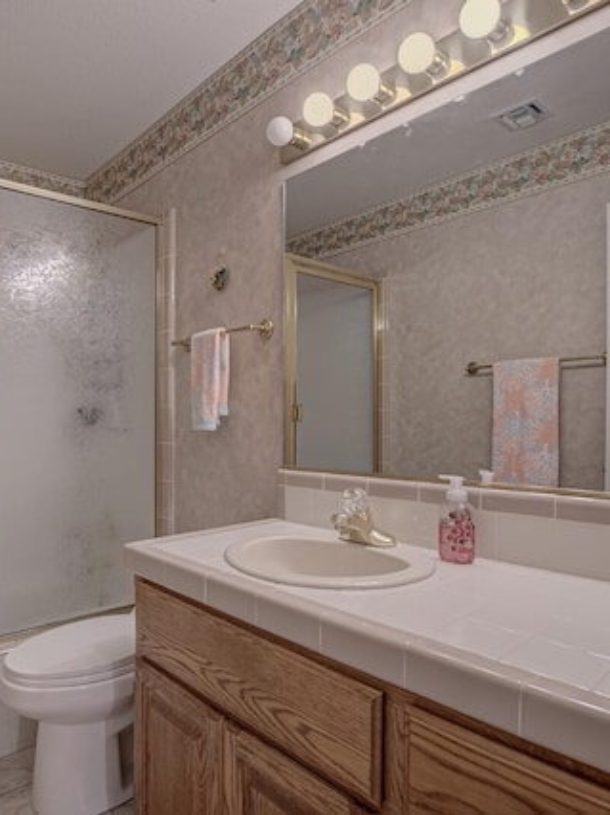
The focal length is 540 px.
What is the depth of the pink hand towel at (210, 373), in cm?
181.5
